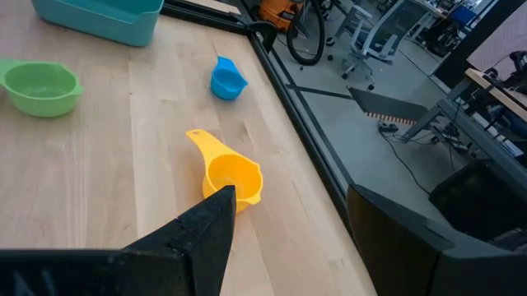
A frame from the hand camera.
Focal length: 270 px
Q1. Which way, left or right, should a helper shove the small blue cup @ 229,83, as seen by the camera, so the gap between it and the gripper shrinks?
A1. right

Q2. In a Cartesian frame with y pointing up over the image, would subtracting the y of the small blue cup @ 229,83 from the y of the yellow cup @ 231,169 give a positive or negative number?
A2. negative

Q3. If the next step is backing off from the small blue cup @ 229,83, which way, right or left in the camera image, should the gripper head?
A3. right

